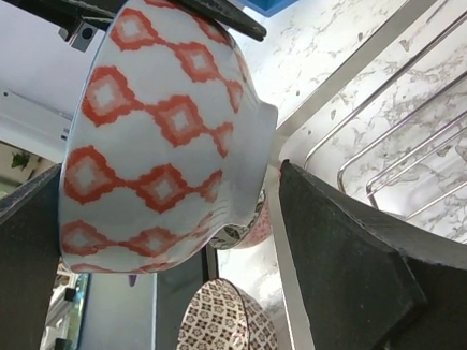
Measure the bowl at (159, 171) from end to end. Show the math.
Physical size ≈ 8.9 cm
Endpoints: (132, 272), (205, 19)
Size in the image = √((205 − 132)² + (272 − 19)²) = 263 px
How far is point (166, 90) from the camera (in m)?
0.123
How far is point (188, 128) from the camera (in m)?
0.124
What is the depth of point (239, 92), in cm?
14.0
